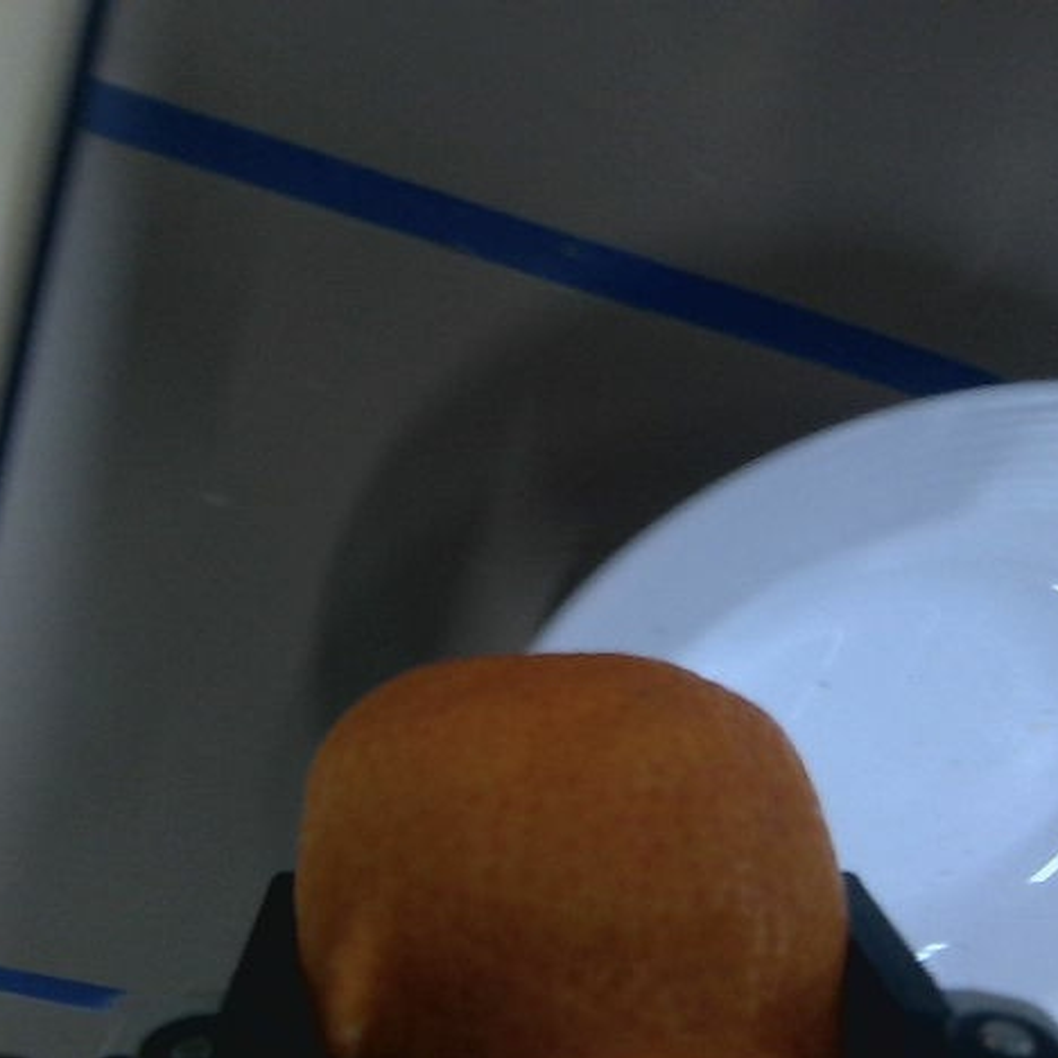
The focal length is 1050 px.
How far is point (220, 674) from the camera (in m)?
0.251
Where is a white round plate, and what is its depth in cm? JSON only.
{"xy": [946, 586], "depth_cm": 24.0}
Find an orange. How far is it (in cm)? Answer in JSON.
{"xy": [568, 880], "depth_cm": 12.6}
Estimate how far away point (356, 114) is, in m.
0.194
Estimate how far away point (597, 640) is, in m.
0.240
